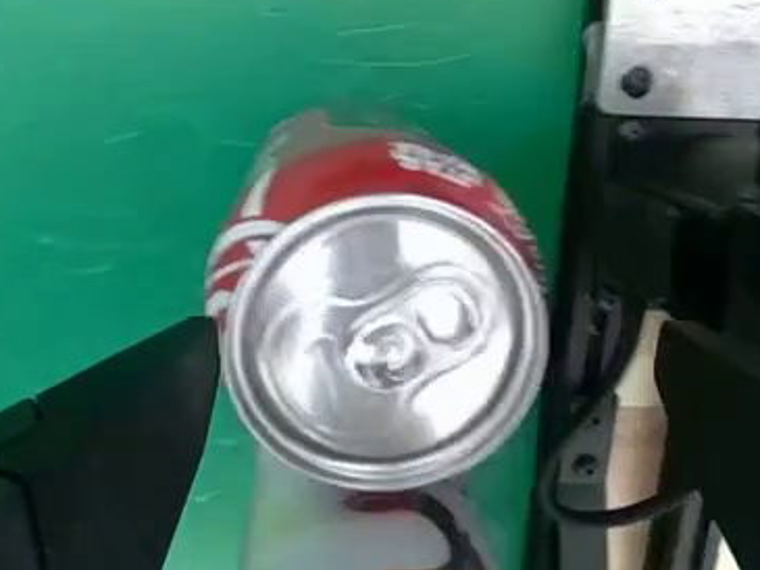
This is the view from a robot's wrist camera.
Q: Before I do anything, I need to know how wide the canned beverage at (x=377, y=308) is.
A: roughly 6.2 cm
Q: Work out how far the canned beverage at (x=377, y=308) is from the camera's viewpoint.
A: roughly 11.4 cm
